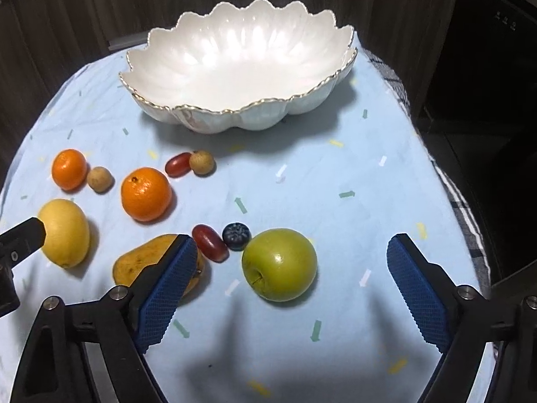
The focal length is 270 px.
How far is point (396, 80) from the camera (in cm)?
35.1
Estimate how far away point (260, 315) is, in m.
0.161
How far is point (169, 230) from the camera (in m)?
0.202
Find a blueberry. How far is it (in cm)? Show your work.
Location: (237, 235)
Edge pixels: (227, 247), (244, 224)
Apparent size = √((244 - 227)² + (247 - 224)²) = 29 px
True size ≈ 2.2 cm
Distance from the camera = focal length · true size / apparent size = 270 · 2.2 / 29 = 20.5 cm
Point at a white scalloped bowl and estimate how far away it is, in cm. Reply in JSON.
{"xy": [240, 66], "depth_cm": 36.0}
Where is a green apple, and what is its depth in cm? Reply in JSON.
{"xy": [279, 264], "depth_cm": 14.7}
